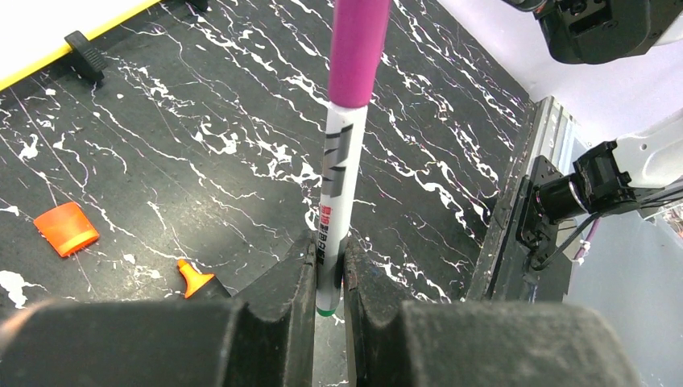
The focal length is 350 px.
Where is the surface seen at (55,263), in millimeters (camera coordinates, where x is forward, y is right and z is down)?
(243, -198, 47)

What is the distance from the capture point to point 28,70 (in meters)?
0.260

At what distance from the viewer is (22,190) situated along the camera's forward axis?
24.9cm

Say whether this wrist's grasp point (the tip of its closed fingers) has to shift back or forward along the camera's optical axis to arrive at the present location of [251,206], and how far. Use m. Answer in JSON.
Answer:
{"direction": "forward", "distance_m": 0.179}

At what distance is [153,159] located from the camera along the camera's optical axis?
0.989 feet

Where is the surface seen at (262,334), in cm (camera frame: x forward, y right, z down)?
(4.4, -0.9, 1.7)

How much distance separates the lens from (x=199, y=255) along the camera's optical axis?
0.291 m

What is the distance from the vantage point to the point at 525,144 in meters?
0.610

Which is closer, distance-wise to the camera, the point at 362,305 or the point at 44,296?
the point at 362,305

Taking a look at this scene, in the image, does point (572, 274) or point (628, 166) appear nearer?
point (628, 166)

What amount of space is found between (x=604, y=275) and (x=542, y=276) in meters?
0.173

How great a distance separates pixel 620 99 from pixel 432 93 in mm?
411

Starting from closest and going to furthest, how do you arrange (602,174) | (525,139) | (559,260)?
(602,174), (559,260), (525,139)

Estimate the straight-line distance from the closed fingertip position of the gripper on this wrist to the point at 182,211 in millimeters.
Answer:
196

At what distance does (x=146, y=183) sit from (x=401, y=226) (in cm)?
26.6

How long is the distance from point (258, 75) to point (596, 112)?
2.231 ft

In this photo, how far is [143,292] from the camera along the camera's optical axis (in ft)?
0.861

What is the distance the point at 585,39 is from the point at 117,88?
35.5 cm

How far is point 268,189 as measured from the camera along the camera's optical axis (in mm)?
343

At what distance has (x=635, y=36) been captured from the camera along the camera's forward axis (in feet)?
0.612

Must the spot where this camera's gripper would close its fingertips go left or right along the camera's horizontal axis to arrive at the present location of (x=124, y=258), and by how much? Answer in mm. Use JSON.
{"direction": "left", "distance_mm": 159}

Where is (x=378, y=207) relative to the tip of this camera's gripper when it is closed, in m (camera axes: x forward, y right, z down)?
(0.251, 0.052, -0.006)

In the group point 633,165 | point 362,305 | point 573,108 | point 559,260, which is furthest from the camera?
point 573,108

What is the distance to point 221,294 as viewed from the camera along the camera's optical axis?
276 mm

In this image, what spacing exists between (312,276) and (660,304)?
811 millimetres

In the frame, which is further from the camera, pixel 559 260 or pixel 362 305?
pixel 559 260

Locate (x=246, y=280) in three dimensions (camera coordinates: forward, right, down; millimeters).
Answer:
(302, -77, 73)
